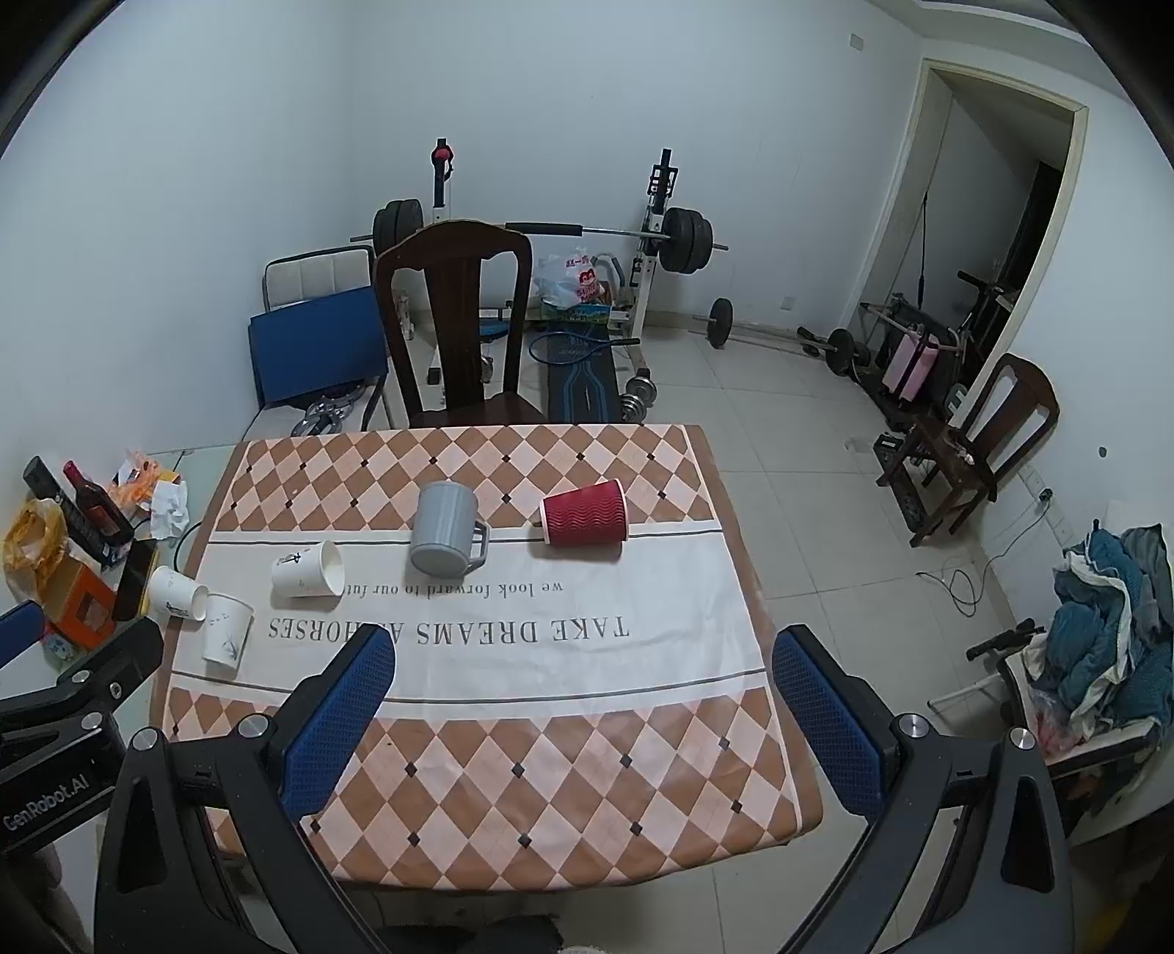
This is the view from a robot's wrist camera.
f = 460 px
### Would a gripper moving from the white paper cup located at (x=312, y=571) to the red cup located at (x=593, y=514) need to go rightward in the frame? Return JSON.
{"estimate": "yes"}

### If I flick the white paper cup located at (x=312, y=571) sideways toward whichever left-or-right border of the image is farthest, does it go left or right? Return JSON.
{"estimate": "right"}

